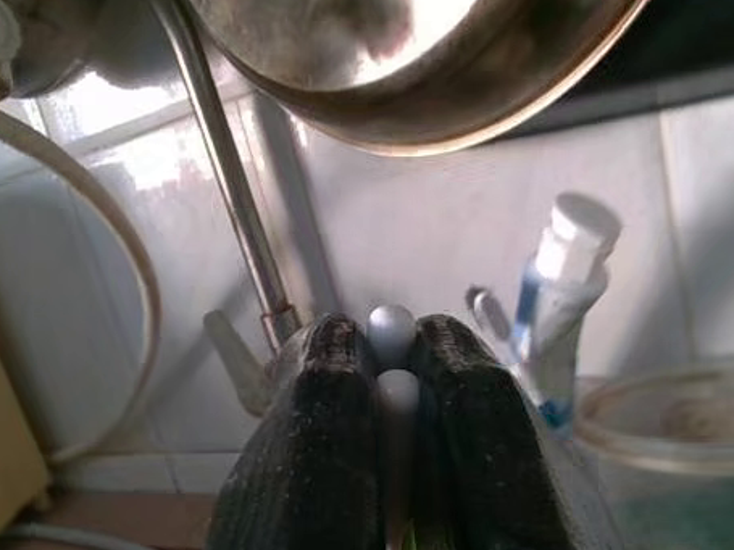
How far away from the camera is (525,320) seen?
0.893ft

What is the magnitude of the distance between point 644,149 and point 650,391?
0.375 ft

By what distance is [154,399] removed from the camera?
49.1cm

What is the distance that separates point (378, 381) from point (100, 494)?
53.9 cm

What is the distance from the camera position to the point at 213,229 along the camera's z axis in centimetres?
42.6

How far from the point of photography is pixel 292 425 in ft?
0.22

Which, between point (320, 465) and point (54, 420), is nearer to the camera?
point (320, 465)

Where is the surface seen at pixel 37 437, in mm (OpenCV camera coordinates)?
(-292, 144, 553)

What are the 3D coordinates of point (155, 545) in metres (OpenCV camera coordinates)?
(-0.150, 0.192, 0.443)

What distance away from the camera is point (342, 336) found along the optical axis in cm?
8.9

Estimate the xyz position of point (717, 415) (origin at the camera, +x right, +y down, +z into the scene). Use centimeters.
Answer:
(14.2, 5.7, 26.5)

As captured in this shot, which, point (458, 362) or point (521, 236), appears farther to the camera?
point (521, 236)

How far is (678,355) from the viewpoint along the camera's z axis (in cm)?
33.2

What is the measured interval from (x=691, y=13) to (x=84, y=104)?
37.0 centimetres

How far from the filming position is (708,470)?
0.753 ft

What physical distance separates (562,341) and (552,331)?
13mm

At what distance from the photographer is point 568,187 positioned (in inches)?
13.03

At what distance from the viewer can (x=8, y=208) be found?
19.67 inches

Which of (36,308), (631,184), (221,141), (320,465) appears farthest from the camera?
(36,308)

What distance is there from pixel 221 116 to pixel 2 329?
1.034ft

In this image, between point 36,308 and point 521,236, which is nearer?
point 521,236

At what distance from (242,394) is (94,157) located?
217 mm

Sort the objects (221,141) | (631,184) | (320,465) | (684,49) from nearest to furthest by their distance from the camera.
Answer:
(320,465) → (684,49) → (631,184) → (221,141)
